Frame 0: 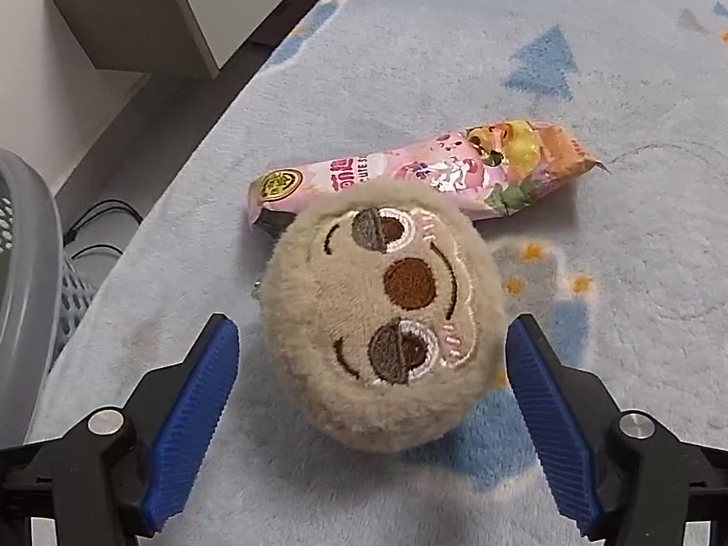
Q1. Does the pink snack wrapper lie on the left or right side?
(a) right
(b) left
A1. a

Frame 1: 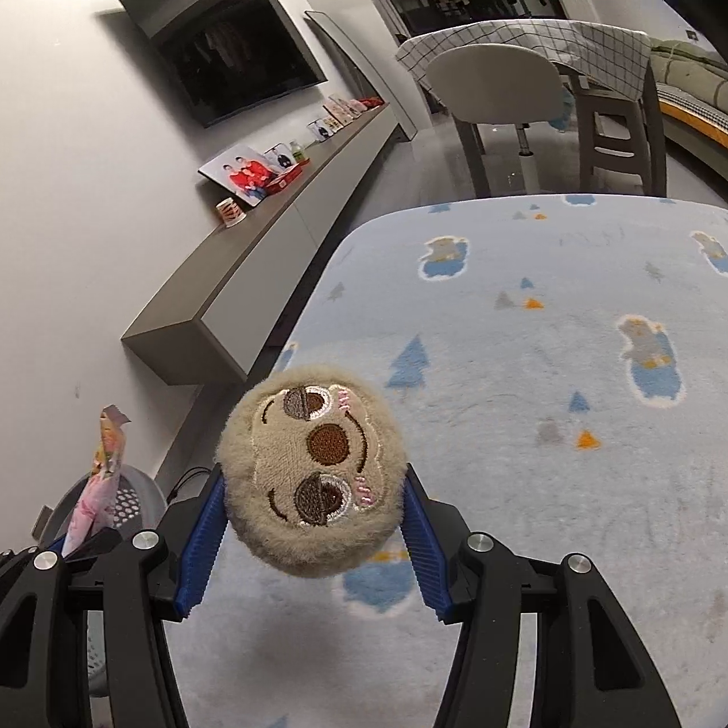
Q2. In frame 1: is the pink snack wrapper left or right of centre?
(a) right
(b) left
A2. b

